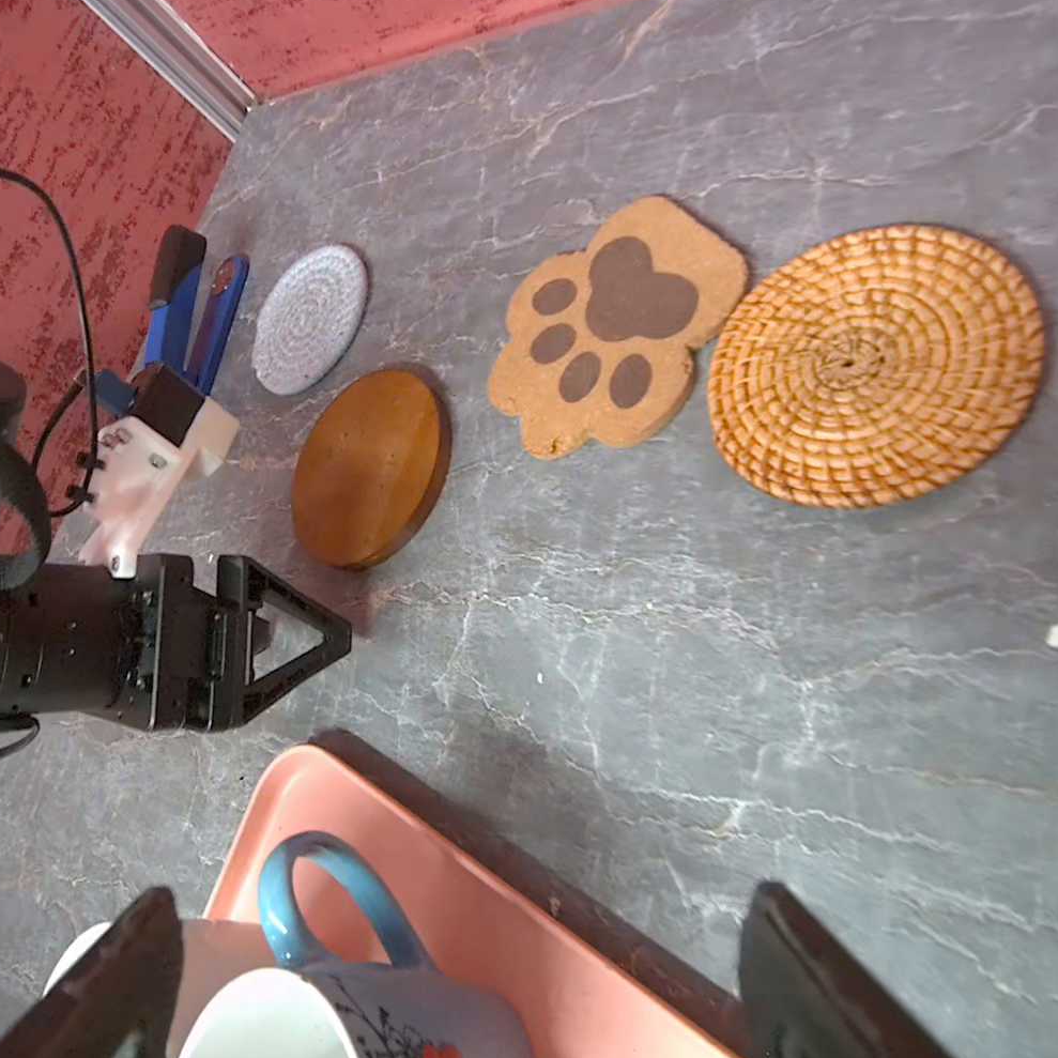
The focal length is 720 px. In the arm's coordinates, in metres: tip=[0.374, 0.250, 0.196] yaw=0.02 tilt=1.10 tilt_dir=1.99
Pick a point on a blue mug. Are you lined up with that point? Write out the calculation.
Blue mug: at (358, 1051)
Where the gripper would land if it went straight down: (792, 933)
Offset right in the picture ≈ -0.082 m
Offset up in the picture ≈ -0.023 m
Picture right, in the arm's axes = (cos(yaw), sin(yaw)) = (cos(0.02), sin(0.02)) = (1.000, 0.020)
Picture up, in the arm's axes = (-sin(yaw), cos(yaw)) = (-0.020, 1.000)
Move = offset right × picture right + offset up × picture up = -0.082 × (1.000, 0.020) + (-0.023) × (-0.020, 1.000) = (-0.082, -0.025) m
Target = tip + move = (0.374, 0.250) + (-0.082, -0.025) = (0.292, 0.225) m
Distance to move = √((-0.082)² + (-0.025)²) = 0.086 m
Lined up (within 0.02 m)? 0.086 ≥ 0.02, so no
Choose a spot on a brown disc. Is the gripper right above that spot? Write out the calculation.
Brown disc: at (372, 462)
Where the gripper would land if it went straight down: (792, 933)
Offset right in the picture ≈ -0.166 m
Offset up in the picture ≈ 0.214 m
Picture right, in the arm's axes = (cos(yaw), sin(yaw)) = (cos(0.02), sin(0.02)) = (1.000, 0.020)
Picture up, in the arm's axes = (-sin(yaw), cos(yaw)) = (-0.020, 1.000)
Move = offset right × picture right + offset up × picture up = -0.166 × (1.000, 0.020) + 0.214 × (-0.020, 1.000) = (-0.170, 0.211) m
Target = tip + move = (0.374, 0.250) + (-0.170, 0.211) = (0.204, 0.461) m
Distance to move = √((-0.170)² + 0.211²) = 0.271 m
Lined up (within 0.02 m)? 0.271 ≥ 0.02, so no
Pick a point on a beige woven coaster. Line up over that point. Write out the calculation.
Beige woven coaster: at (879, 355)
Where the gripper would land if it went straight down: (792, 933)
Offset right in the picture ≈ 0.070 m
Offset up in the picture ≈ 0.170 m
Picture right, in the arm's axes = (cos(yaw), sin(yaw)) = (cos(0.02), sin(0.02)) = (1.000, 0.020)
Picture up, in the arm's axes = (-sin(yaw), cos(yaw)) = (-0.020, 1.000)
Move = offset right × picture right + offset up × picture up = 0.070 × (1.000, 0.020) + 0.170 × (-0.020, 1.000) = (0.067, 0.171) m
Target = tip + move = (0.374, 0.250) + (0.067, 0.171) = (0.441, 0.421) m
Distance to move = √(0.067² + 0.171²) = 0.184 m
Lined up already (within 0.02 m)? 0.184 ≥ 0.02, so no
